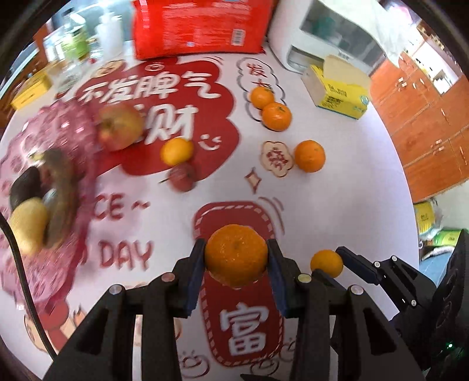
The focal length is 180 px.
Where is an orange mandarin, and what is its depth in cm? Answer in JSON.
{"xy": [236, 254], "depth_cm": 9.8}
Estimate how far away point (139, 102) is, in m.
0.229
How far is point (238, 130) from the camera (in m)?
0.242
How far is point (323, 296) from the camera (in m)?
0.063
